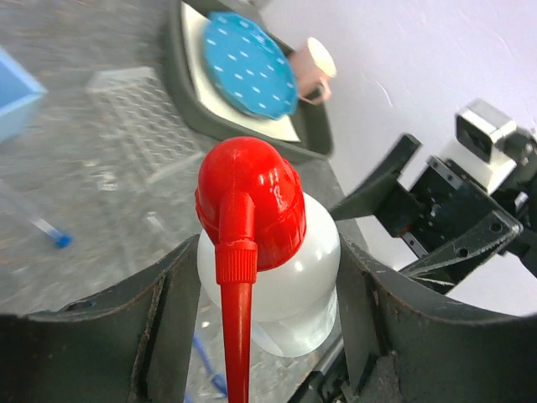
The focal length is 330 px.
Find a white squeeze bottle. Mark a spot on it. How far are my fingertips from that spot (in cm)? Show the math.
Where the fingertips would meet: pixel (269, 244), depth ≈ 14.9 cm
White squeeze bottle: pixel (269, 243), depth ≈ 10.0 cm
Forward = object depth − fingertip depth = 10.0 − 14.9 = -4.9 cm
Right of the fingertips ≈ 0.1 cm
Down from the fingertips ≈ -0.6 cm
Distance = √(forward² + right² + down²) = √((-4.9)² + 0.1² + (-0.6)²) = 4.9 cm
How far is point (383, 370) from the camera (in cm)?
8.6
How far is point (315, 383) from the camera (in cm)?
48.0
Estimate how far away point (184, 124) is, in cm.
43.5
